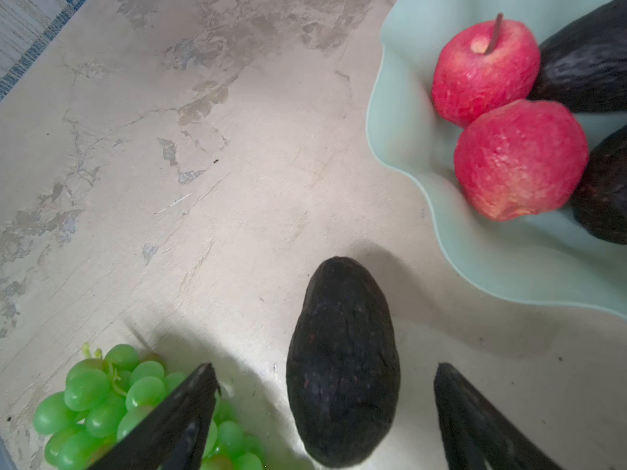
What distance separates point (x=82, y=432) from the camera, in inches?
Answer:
approx. 5.9 in
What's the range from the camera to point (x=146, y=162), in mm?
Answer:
approx. 267 mm
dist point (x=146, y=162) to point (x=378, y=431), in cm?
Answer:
approx. 28.6 cm
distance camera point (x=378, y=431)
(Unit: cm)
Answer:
approx. 11.3 cm
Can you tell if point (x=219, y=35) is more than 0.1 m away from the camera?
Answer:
yes
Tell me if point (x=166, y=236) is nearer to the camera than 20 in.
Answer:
yes
